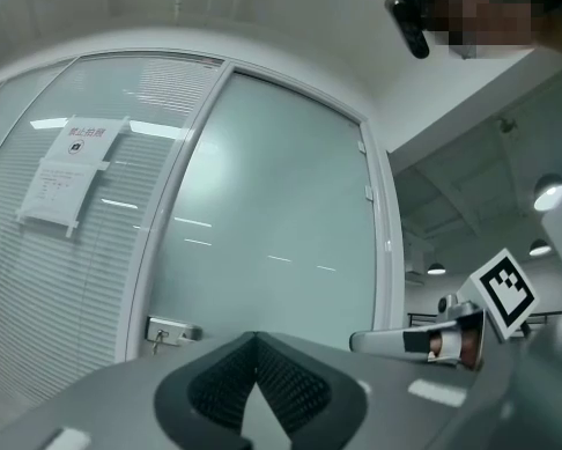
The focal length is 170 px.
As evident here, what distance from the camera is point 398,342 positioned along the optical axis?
0.343 ft

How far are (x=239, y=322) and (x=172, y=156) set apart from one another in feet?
1.83

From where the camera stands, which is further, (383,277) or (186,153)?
(383,277)

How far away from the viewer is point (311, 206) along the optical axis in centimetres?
66.4

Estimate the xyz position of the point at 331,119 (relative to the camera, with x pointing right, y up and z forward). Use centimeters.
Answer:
(29.1, 59.7, 93.1)

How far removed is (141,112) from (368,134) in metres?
1.15

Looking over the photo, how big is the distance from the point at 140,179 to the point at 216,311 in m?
0.46

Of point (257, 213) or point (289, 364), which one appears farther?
point (257, 213)

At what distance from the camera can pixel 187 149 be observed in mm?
520

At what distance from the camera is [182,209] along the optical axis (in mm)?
478

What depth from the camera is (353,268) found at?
2.146ft

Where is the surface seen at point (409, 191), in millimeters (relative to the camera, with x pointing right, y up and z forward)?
(2270, 638, 2798)

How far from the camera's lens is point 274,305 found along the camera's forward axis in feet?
1.62

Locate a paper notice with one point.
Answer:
(66,175)

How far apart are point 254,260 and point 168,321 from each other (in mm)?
305

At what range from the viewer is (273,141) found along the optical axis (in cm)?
70.2

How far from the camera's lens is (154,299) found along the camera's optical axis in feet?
1.22
